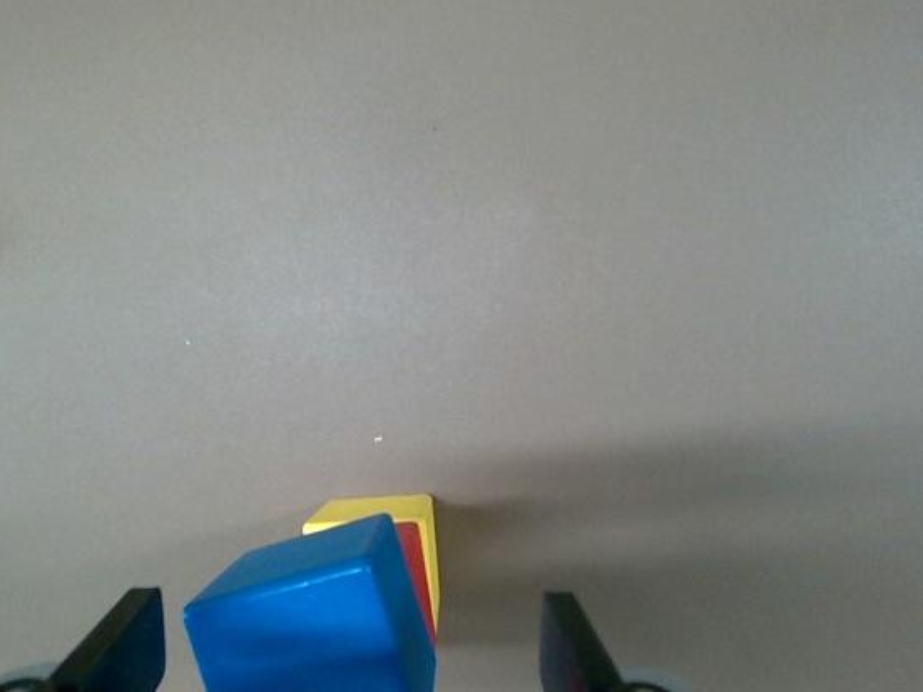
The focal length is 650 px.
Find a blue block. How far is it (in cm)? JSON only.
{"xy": [311, 662], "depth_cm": 15.6}
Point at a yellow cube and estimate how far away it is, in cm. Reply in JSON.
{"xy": [407, 508], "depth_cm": 27.7}
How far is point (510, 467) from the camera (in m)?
0.29
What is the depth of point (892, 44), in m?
0.28
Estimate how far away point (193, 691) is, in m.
0.31
